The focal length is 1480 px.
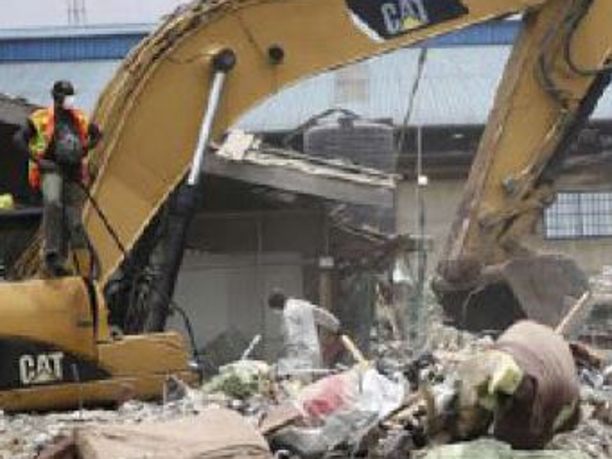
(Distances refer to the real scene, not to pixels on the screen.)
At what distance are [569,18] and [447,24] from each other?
120cm

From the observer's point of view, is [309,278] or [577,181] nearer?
[309,278]

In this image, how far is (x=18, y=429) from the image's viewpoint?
6.61 metres

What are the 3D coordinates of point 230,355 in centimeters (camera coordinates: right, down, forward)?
(-65, 109, 1278)

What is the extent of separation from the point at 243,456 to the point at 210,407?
0.97 metres

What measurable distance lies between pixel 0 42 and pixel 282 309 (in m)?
20.8

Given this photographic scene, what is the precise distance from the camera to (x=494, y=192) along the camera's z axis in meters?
11.0

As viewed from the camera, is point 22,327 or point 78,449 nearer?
point 78,449

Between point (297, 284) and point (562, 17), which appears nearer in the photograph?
point (562, 17)

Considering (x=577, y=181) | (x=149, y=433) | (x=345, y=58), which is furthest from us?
(x=577, y=181)

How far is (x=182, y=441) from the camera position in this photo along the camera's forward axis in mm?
5687

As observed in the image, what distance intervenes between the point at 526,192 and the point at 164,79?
3.46 meters

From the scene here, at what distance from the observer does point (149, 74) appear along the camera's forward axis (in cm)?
853

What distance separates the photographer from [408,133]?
21926 millimetres

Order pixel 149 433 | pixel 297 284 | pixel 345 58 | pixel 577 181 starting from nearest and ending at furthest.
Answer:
1. pixel 149 433
2. pixel 345 58
3. pixel 297 284
4. pixel 577 181

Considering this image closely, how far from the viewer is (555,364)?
6.42m

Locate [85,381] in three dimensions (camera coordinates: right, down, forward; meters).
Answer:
(-1.08, 0.74, 7.27)

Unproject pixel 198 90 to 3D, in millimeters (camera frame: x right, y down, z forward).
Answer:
(-630, -815, 8693)

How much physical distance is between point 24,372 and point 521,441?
244 cm

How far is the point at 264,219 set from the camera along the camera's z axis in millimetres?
13379

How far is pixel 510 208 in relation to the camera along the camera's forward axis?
1096 cm

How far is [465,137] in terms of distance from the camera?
22926mm

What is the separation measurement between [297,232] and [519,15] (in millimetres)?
3670
